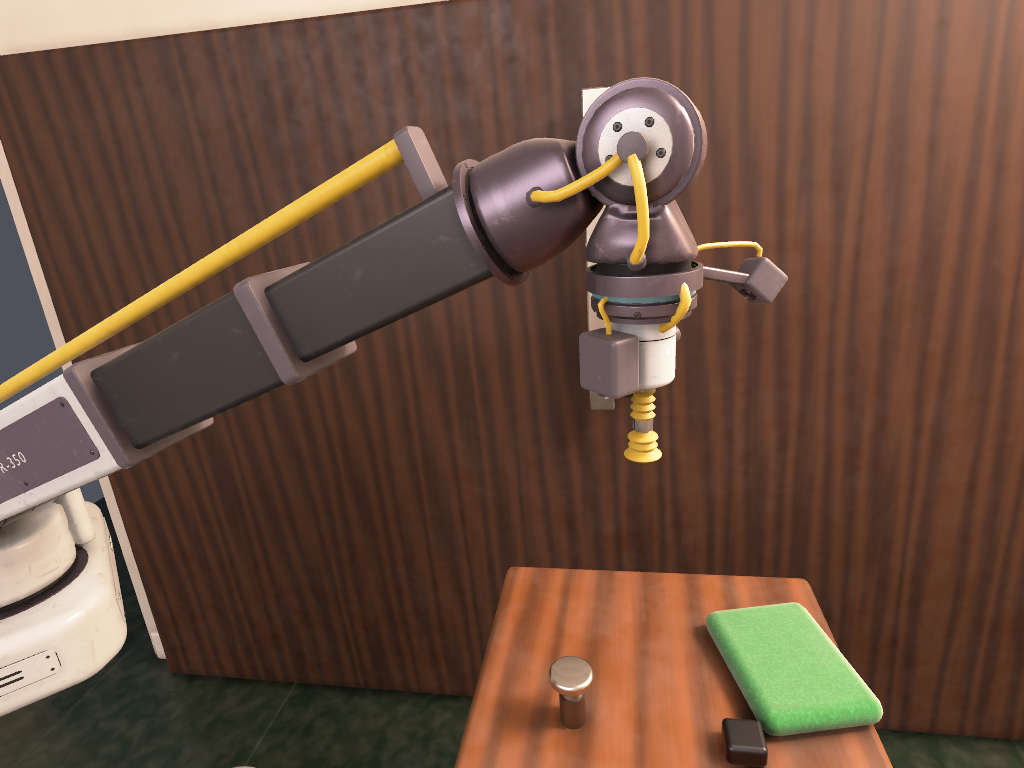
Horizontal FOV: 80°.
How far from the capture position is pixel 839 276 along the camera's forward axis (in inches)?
44.80

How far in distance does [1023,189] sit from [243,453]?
1665 millimetres

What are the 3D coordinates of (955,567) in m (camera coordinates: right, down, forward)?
(0.938, 0.388, 1.294)

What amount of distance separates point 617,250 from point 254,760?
5.527ft

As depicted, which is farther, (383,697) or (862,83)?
(383,697)

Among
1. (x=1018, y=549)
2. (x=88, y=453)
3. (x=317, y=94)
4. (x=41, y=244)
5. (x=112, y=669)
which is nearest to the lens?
(x=88, y=453)

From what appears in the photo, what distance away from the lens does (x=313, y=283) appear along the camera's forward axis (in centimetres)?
41.6

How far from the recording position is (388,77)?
114.6 centimetres

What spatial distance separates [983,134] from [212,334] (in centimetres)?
122.6

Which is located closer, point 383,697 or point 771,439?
point 771,439

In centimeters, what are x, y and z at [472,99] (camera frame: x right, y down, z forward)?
(-7.3, -52.8, 113.6)

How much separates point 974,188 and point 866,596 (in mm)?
858

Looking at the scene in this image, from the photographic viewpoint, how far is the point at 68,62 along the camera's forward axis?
1233 millimetres

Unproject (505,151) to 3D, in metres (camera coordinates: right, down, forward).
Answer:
(-0.004, -0.137, 0.360)

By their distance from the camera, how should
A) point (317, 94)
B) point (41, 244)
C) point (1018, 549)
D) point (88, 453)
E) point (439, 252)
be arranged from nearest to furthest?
point (439, 252)
point (88, 453)
point (317, 94)
point (1018, 549)
point (41, 244)

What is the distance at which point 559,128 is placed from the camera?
1.129 m

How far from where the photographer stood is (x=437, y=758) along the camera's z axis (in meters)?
1.478

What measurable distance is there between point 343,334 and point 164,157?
1127 mm

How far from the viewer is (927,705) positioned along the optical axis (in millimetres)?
1419

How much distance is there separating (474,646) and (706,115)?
1327 mm

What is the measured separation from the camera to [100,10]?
125.7 cm

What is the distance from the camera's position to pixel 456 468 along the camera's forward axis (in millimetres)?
1407

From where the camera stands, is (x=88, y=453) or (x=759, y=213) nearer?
(x=88, y=453)
